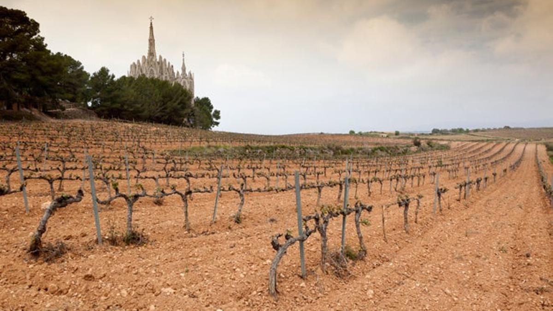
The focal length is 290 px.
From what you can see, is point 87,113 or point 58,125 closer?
point 58,125

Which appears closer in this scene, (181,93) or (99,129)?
(99,129)

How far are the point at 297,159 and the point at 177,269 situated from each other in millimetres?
28928

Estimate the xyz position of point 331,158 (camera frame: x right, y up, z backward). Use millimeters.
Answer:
(7891, -462, -40906)

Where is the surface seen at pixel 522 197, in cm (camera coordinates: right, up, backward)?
(1698, -290, -1972)

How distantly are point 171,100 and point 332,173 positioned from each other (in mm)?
48559

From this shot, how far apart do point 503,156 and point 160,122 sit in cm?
7087

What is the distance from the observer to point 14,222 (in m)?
8.85

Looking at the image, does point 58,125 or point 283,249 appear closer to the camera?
point 283,249

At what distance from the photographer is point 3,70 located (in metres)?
31.6

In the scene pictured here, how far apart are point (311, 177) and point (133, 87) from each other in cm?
4927

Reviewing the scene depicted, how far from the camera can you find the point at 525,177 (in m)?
32.2

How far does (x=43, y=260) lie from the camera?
6.52 meters

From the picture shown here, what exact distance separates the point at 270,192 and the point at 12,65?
34.7 m

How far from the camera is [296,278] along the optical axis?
6.74 meters

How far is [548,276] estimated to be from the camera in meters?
7.39

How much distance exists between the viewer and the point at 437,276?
719cm

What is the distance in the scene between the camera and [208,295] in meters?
5.87

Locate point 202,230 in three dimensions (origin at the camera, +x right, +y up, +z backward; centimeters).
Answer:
(-248, -249, -952)

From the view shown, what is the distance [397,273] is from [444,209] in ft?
29.9

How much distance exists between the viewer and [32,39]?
34.3 m

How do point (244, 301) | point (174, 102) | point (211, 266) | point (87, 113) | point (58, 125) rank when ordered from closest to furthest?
point (244, 301), point (211, 266), point (58, 125), point (87, 113), point (174, 102)

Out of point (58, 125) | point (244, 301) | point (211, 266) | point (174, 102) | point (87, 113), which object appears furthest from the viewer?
point (174, 102)
